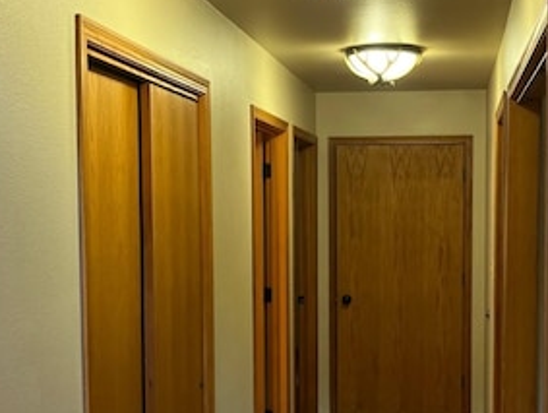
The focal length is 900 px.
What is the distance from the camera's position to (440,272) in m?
5.88

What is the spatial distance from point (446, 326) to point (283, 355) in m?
1.38

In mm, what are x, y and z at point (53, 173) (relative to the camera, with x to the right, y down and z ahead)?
(-505, -73, 2129)

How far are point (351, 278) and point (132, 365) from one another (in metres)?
3.40

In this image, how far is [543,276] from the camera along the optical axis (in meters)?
3.30

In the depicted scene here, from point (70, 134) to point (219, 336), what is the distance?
1.46 metres

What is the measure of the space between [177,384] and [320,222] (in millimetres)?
3129

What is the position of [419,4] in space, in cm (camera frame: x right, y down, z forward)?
(56, -76, 344)

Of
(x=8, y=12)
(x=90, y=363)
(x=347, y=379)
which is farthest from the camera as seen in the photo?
(x=347, y=379)

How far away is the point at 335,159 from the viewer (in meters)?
6.01

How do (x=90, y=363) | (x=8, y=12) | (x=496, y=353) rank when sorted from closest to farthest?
1. (x=8, y=12)
2. (x=90, y=363)
3. (x=496, y=353)

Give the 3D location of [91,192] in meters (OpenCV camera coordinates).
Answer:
(-0.47, -0.03, 2.41)

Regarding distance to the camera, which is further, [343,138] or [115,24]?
[343,138]

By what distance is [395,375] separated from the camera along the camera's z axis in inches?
233

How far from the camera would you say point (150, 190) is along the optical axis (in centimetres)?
279

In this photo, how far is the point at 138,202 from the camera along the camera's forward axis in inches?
110

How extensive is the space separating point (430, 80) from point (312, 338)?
186 centimetres

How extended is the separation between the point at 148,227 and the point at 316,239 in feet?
10.9

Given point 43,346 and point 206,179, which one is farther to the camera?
point 206,179

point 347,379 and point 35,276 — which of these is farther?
point 347,379

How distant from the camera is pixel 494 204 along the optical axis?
176 inches

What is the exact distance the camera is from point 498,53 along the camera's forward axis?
4348mm

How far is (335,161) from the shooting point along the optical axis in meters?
6.01
